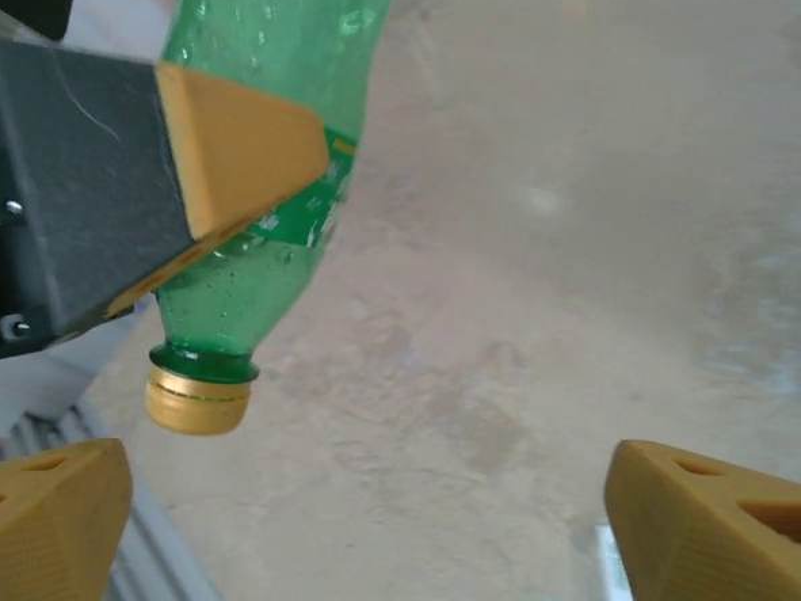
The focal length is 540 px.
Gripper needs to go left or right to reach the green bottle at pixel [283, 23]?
left

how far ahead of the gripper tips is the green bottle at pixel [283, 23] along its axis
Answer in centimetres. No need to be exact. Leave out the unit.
8

